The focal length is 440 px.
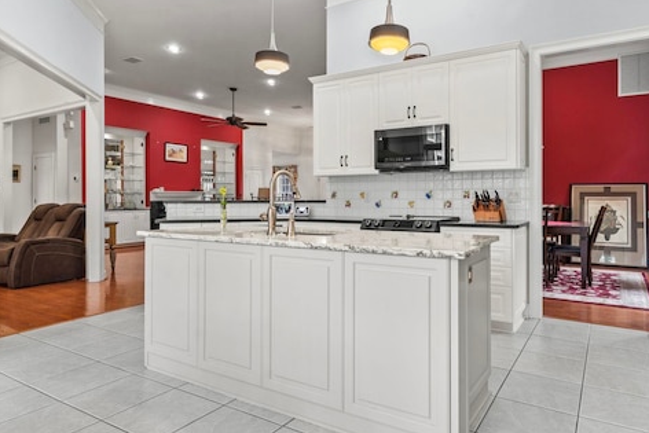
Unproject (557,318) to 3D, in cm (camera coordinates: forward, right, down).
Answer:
(369, 202, 88)

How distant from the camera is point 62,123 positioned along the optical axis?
339 inches

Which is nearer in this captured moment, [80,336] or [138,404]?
[138,404]

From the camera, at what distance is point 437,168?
3806 millimetres

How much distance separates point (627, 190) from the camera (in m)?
6.10

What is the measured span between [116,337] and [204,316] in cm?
143

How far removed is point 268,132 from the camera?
41.1ft

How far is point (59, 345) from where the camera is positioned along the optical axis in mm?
3414

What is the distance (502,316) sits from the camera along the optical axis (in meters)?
3.34

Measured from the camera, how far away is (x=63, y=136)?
8.71 meters

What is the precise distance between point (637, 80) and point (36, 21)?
7.39 metres

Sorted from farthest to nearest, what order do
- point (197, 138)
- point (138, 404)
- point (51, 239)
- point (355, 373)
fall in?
point (197, 138), point (51, 239), point (138, 404), point (355, 373)

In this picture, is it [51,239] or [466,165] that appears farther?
[51,239]

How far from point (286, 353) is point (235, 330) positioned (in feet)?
1.15

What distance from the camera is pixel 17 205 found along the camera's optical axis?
9201 millimetres

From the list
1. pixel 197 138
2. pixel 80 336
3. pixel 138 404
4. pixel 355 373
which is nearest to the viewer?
pixel 355 373

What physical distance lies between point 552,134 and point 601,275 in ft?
8.00

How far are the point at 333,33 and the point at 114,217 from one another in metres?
6.24

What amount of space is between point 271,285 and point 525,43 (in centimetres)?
302

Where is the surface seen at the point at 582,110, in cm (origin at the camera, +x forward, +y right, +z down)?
(645, 404, -166)

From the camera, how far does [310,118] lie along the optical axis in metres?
12.3

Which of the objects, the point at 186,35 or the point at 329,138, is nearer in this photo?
the point at 329,138

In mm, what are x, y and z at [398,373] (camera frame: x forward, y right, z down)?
(1827, 308, 640)
